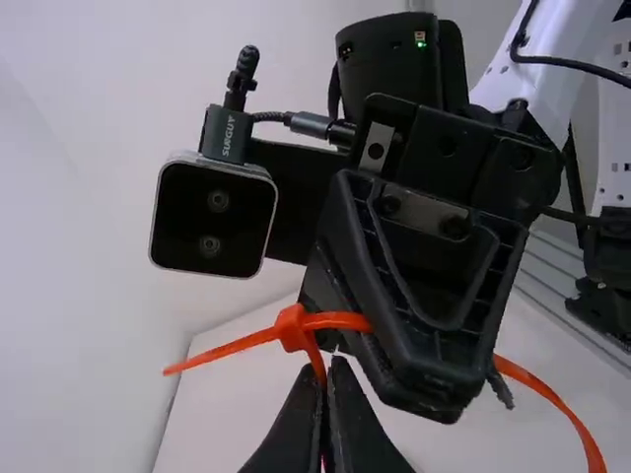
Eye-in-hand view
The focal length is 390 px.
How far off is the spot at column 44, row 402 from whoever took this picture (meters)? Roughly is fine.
0.51
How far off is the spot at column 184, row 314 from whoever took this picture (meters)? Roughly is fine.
0.96
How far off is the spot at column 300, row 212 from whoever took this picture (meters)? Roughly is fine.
0.16
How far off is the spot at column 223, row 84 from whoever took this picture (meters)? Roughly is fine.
0.79
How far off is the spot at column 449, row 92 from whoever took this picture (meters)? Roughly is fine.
0.22
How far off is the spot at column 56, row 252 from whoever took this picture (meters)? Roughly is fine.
0.66
